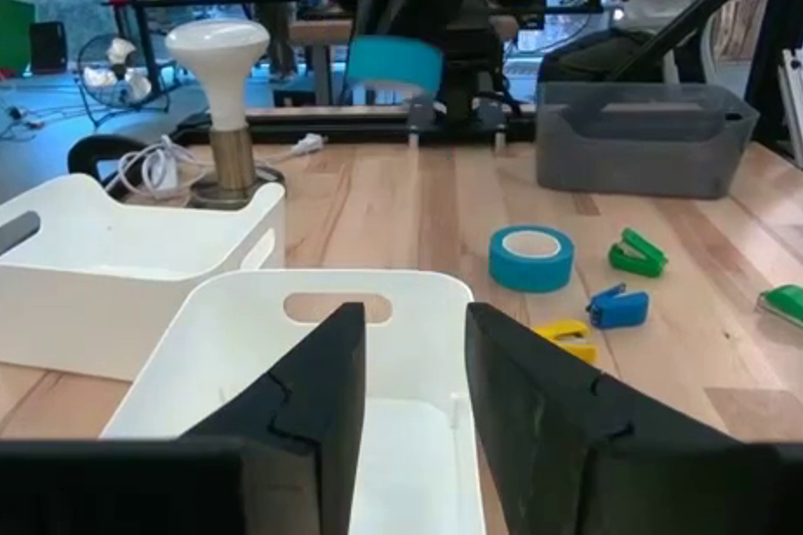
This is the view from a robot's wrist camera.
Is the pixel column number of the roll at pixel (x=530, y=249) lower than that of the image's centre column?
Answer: No
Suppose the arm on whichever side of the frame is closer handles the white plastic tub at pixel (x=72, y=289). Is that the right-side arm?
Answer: No
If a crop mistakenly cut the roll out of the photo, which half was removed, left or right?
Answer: Right
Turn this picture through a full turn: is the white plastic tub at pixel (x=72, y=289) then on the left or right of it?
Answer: Left
